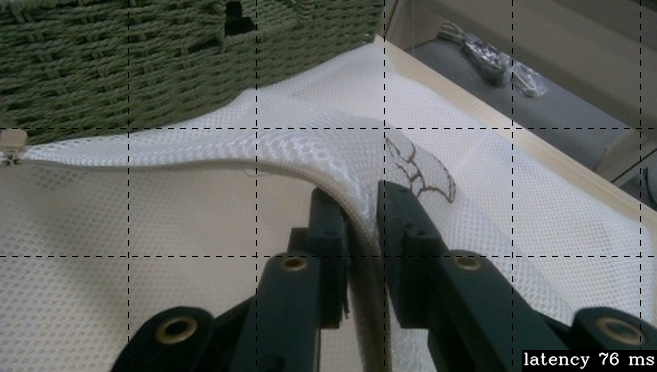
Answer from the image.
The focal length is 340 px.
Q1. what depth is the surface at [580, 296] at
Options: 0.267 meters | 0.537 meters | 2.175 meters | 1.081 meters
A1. 0.267 meters

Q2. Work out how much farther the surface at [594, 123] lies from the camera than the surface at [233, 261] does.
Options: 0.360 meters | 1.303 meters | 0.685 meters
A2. 1.303 meters

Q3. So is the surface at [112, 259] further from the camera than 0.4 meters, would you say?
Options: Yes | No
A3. No

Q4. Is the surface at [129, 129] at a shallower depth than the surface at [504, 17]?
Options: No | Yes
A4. Yes

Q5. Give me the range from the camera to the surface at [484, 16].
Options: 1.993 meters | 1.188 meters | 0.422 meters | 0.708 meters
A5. 1.188 meters

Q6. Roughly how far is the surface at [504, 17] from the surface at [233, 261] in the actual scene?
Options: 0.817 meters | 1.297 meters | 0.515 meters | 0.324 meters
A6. 1.297 meters

